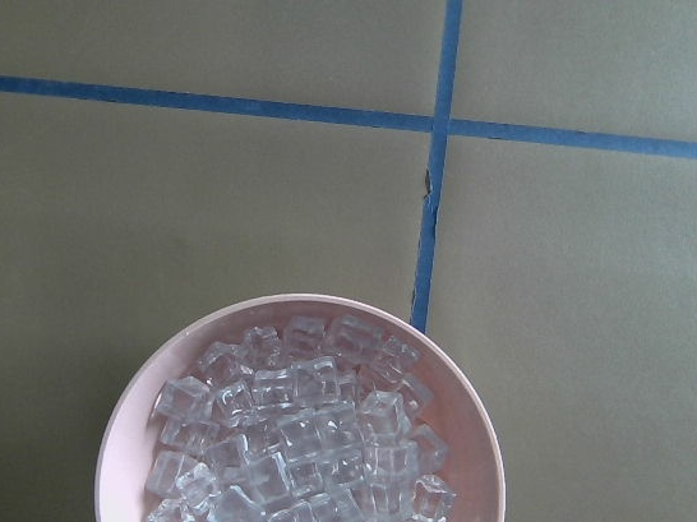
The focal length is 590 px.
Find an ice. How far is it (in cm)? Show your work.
Position in the image: (434, 498)
Edge pixels: (414, 495), (451, 507)
Span in pixels = sqrt((451 - 414)^2 + (507 - 495)^2) = 39 px
Physical span ≈ 2.3 cm
Distance = focal length * physical span / span in pixels = 590 * 2.3 / 39 = 34.8 cm
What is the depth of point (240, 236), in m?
0.39
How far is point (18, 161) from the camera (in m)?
0.38
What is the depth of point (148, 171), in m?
0.38
